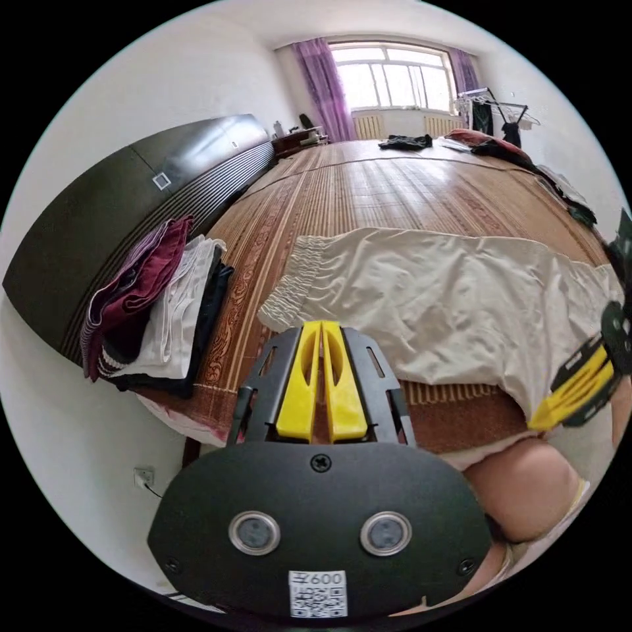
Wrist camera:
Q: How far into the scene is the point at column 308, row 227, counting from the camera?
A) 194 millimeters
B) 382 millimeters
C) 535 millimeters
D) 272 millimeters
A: C
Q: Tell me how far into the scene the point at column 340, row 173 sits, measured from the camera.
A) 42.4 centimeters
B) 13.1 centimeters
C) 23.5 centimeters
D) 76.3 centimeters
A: D
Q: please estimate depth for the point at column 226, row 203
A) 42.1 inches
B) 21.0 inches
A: A
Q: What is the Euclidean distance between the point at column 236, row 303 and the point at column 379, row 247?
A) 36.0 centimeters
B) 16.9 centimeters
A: A
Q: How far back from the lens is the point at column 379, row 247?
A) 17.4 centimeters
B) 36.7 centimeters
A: B
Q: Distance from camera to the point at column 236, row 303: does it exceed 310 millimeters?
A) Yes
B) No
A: A
